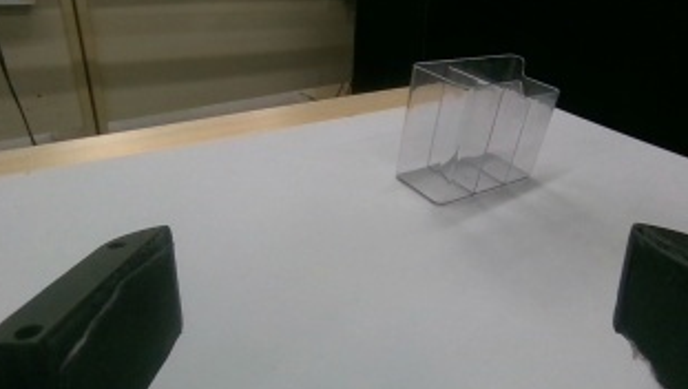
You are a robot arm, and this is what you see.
What depth would a depth sensor at the camera report for the point at (32, 62)? No need to be exact.
~126 centimeters

I need to know: is the point at (666, 175) over 63 centimeters from the camera? (Y/N)
N

How far into the scene is the point at (596, 131), counting from the camera? No need to be exact.
~59 centimeters

